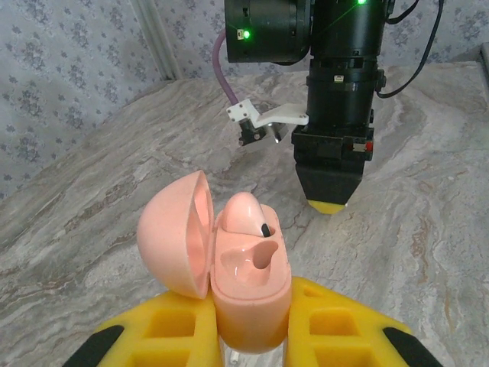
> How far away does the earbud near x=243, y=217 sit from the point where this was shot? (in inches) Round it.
4 inches or so.
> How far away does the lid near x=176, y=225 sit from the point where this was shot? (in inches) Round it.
3 inches or so.
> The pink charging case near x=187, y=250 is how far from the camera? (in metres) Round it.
0.06 metres from the camera.
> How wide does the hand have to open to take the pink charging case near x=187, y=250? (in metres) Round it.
Roughly 0.05 metres.
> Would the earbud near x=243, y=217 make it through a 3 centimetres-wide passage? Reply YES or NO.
YES
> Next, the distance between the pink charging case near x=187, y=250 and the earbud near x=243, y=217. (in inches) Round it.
roughly 1 inch
